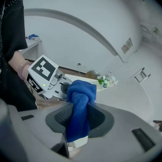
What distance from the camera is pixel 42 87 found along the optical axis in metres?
0.087

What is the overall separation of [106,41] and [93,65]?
0.931 m

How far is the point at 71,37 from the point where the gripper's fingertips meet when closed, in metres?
1.414

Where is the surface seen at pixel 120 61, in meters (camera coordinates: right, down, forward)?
(1.800, -0.881, 1.712)

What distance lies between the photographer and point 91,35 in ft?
3.168

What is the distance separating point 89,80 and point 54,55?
1250 mm

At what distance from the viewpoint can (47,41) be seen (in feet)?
2.698

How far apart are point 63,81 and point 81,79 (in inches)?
16.15

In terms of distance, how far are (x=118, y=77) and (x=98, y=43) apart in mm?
1793

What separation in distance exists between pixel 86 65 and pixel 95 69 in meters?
0.502

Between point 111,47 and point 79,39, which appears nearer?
point 79,39

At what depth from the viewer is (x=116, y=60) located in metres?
1.694

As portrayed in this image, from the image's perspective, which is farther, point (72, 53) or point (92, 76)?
point (92, 76)

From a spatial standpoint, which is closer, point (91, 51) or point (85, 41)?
point (85, 41)

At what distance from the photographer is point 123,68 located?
5.804 feet

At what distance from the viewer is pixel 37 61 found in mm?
84

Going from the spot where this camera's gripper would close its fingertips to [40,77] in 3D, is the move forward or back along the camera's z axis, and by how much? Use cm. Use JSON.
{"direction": "back", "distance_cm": 2.0}

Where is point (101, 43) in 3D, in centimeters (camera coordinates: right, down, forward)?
(62.1, -112.8, 115.9)

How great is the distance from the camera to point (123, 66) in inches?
70.06

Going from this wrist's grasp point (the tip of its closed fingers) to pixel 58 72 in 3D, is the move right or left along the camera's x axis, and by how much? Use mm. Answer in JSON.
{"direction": "left", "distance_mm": 62}

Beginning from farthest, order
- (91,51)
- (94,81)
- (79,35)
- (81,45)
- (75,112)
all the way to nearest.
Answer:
(91,51) > (81,45) > (79,35) > (94,81) > (75,112)

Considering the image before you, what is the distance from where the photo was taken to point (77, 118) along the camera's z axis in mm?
79

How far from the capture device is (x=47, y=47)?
0.924m

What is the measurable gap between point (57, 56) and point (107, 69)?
2190mm

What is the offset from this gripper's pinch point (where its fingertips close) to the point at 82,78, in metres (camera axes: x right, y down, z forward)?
(0.030, -0.079, 0.476)

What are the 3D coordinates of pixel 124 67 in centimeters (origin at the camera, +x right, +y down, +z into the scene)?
(201.9, -60.9, 173.2)

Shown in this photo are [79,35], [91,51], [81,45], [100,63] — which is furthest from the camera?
[100,63]
